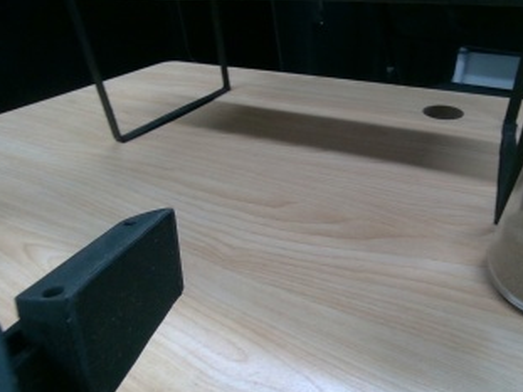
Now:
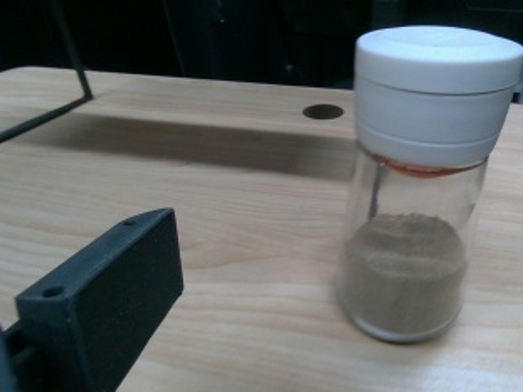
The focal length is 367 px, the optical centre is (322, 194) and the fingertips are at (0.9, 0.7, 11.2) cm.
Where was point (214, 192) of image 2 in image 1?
[352, 177]
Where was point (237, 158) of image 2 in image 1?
[367, 149]
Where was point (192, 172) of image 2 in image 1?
[328, 158]
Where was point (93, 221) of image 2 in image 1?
[253, 191]
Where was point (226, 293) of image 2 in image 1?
[378, 261]
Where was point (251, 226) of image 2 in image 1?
[390, 208]
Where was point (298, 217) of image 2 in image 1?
[431, 205]
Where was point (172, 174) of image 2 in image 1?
[310, 158]
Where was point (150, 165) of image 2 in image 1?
[289, 149]
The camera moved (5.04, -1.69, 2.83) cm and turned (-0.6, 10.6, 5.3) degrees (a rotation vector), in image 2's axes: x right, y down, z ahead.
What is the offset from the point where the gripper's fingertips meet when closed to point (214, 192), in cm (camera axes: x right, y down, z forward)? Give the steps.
Match in image 1: (352, 177)
Lens distortion: small
Corrected for the turn = (352, 177) rotated by (0.6, -10.6, -5.3) degrees = (282, 174)
Shift in x = 282 - 214 = 68 px
Pixels from centre = 282 - 322 = -40 px
Depth = (focal length × move right - pixels from centre × move ahead) / shift = (367 × 5.04 - (-40) × 2.83) / 68 = (1849.68 - (-113.2)) / 68 = 1962.88 / 68 = 28.9 cm
Right of the camera = (x - centre x) × depth / focal length = (214 - 322) × 28.9 / 367 = -8.5 cm
Down from the camera = (y - centre y) × depth / focal length = (192 - 194) × 28.9 / 367 = -0.2 cm
Offset = (right, down, depth) - fingertips = (-8.5, -0.2, 28.9) - (0.9, 0.7, 11.2) = (-9.4, -0.9, 17.7) cm
If I closed now, would that point be between the fingertips? no
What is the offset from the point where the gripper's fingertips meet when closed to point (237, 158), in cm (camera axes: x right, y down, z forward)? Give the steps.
Match in image 1: (367, 149)
Lens distortion: small
Corrected for the turn = (367, 149) rotated by (0.6, -10.6, -5.3) degrees = (294, 144)
Shift in x = 294 - 237 = 57 px
Pixels from centre = 294 - 322 = -28 px
Depth = (focal length × move right - pixels from centre × move ahead) / shift = (367 × 5.04 - (-28) × 2.83) / 57 = (1849.68 - (-79.24)) / 57 = 1928.92 / 57 = 33.8 cm
Right of the camera = (x - centre x) × depth / focal length = (237 - 322) × 33.8 / 367 = -7.8 cm
Down from the camera = (y - centre y) × depth / focal length = (158 - 194) × 33.8 / 367 = -3.3 cm
Offset = (right, down, depth) - fingertips = (-7.8, -3.3, 33.8) - (0.9, 0.7, 11.2) = (-8.7, -4.0, 22.6) cm
If I closed now, would that point be between the fingertips? no
